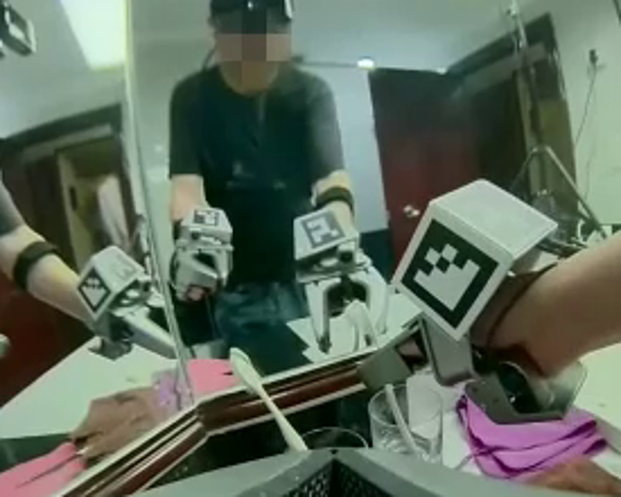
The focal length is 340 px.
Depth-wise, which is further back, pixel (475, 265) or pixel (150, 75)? Pixel (150, 75), I'd say.
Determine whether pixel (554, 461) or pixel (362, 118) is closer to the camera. Going with pixel (554, 461).
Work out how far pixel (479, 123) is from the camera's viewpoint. 1.99m.
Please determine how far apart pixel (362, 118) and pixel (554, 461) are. Close to 1.96m.
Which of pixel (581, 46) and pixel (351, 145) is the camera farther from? I'd go with pixel (351, 145).
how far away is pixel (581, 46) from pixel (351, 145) Roughly 1.30m.
